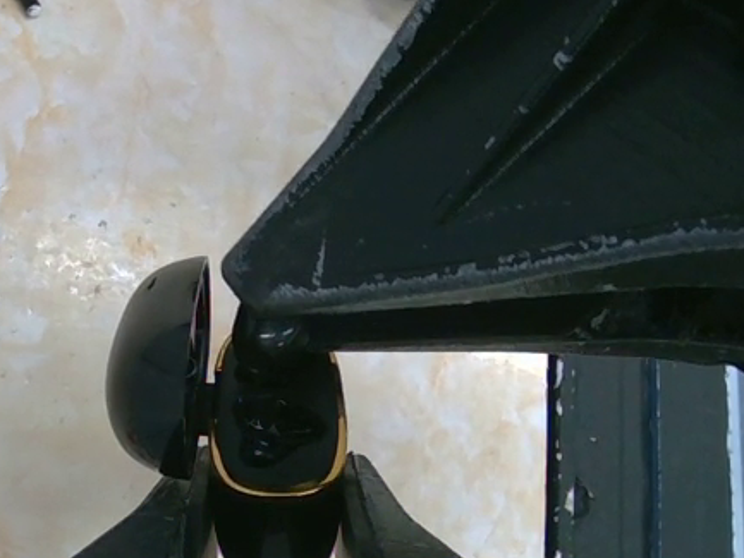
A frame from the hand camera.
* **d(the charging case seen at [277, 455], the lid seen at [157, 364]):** 2.4 cm.
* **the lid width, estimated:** 1.5 cm.
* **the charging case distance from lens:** 11.7 cm.
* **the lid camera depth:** 11.3 cm.
